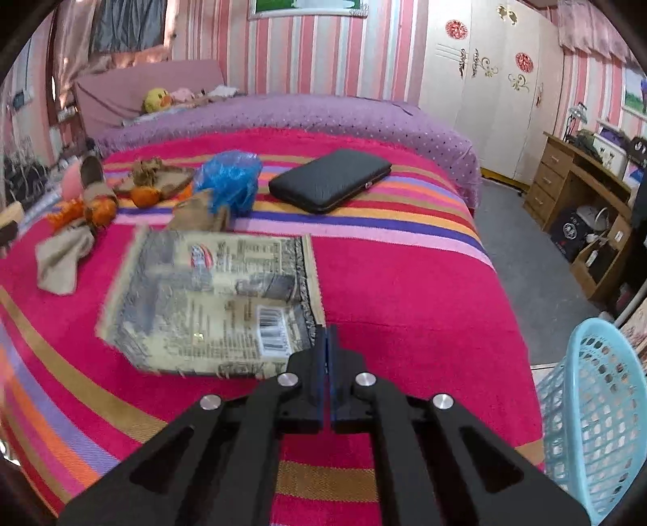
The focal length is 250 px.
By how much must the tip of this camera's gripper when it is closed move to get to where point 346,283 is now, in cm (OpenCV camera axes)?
(1.4, -2.5, 3.8)

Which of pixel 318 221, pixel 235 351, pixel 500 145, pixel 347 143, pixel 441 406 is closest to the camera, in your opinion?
pixel 441 406

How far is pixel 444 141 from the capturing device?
808mm

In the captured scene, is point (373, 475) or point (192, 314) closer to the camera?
point (373, 475)

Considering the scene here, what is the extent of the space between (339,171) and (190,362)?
246 millimetres

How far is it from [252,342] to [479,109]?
2592 millimetres

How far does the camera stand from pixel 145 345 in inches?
3.82

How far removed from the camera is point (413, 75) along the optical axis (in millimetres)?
1984

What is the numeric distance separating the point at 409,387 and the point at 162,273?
149 millimetres

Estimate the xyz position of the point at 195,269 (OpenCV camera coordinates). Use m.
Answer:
(-0.075, 0.002, 0.132)

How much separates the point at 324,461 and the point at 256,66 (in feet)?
10.77

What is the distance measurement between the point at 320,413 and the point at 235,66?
337.8cm

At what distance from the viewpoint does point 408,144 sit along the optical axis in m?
0.83

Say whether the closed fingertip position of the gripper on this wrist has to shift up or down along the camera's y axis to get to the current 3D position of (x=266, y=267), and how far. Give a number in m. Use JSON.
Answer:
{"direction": "up", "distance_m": 0.035}

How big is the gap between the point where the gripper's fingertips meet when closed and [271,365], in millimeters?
34

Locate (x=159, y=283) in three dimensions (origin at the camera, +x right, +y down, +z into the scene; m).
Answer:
(-0.092, 0.010, 0.118)

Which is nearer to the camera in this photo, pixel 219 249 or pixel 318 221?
pixel 219 249

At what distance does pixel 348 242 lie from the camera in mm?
201

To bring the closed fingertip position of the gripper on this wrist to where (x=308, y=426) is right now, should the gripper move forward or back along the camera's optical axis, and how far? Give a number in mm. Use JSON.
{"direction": "back", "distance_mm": 64}

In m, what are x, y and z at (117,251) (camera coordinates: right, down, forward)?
(-0.201, -0.014, 0.180)

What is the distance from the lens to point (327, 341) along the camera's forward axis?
0.10m

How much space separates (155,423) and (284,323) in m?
0.09

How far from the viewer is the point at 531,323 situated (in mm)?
754

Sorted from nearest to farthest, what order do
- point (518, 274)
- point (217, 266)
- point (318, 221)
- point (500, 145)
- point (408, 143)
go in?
point (217, 266) → point (318, 221) → point (408, 143) → point (518, 274) → point (500, 145)

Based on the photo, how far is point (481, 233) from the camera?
1.22 m

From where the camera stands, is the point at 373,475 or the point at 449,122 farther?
the point at 449,122

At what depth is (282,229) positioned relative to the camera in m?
0.21
